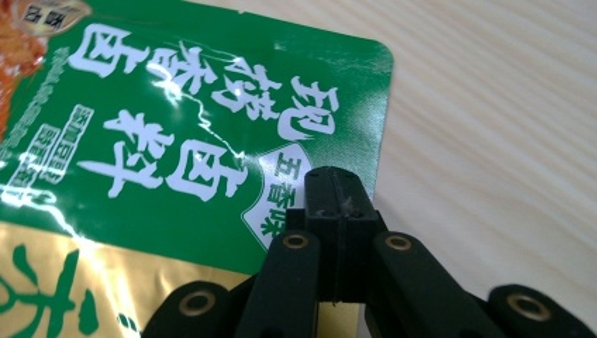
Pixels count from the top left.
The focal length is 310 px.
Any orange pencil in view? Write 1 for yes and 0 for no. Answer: 0
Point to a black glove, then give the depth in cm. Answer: I can't find the black glove in this picture.
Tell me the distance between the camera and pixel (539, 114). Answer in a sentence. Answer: I'd estimate 15.0 cm.
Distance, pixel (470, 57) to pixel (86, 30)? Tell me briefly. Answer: Approximately 19.1 cm.
